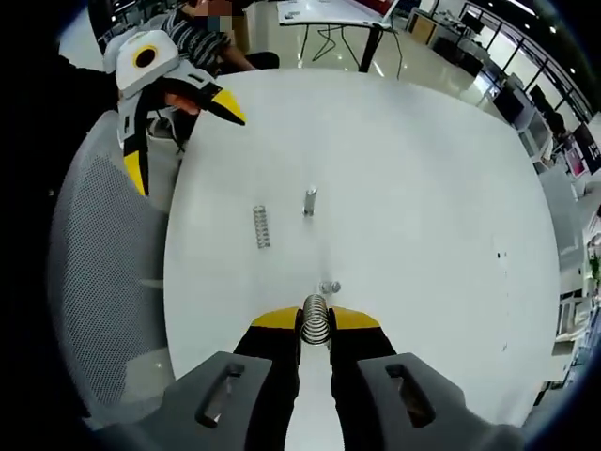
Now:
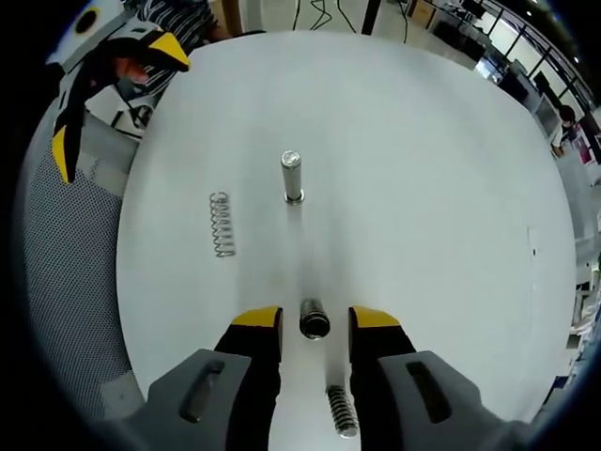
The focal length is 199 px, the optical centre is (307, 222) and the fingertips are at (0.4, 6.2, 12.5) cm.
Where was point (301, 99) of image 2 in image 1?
[312, 132]
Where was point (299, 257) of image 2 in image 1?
[309, 261]
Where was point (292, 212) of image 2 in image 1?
[306, 223]
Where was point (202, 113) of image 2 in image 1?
[236, 140]
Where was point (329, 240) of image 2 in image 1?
[333, 247]
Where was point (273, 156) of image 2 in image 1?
[293, 180]
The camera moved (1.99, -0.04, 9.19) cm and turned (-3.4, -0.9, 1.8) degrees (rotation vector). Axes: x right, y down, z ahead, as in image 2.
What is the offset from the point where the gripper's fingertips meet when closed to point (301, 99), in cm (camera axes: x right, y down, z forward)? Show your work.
Same point in image 1: (312, 132)
Lens distortion: too large to triangulate
Estimated depth ≈ 19.8 cm
Right of the camera ≈ -0.7 cm
Down from the camera ≈ -14.3 cm
Offset = (right, down, depth) - fingertips = (-0.7, -14.3, 19.8) - (0.4, 6.2, 12.5) = (-1.1, -20.5, 7.3) cm
If I closed now, would that point be between the fingertips? no
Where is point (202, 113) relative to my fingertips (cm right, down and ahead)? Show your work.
Same point in image 1: (236, 140)
Lens distortion: too large to triangulate
Estimated depth ≈ 19.2 cm
Right of the camera ≈ -12.9 cm
Down from the camera ≈ -13.4 cm
Offset = (right, down, depth) - fingertips = (-12.9, -13.4, 19.2) - (0.4, 6.2, 12.5) = (-13.3, -19.6, 6.7) cm
If I closed now, would that point be between the fingertips? no
